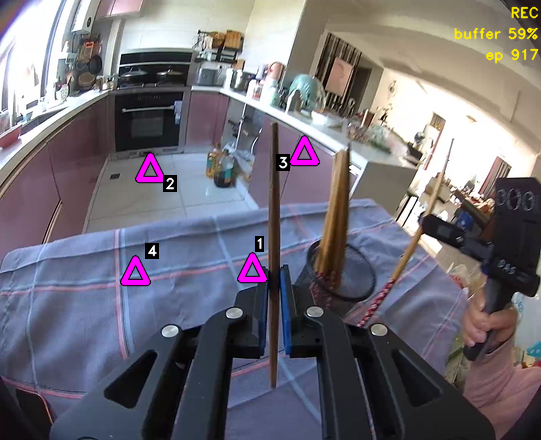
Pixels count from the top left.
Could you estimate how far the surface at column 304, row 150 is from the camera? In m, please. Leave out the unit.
1.03
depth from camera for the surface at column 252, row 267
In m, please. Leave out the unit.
0.31
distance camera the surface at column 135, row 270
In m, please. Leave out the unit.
0.24
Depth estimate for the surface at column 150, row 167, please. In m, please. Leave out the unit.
1.82
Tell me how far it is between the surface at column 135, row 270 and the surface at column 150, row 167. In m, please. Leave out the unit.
1.98
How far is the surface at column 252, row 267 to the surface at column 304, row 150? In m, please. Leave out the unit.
0.85
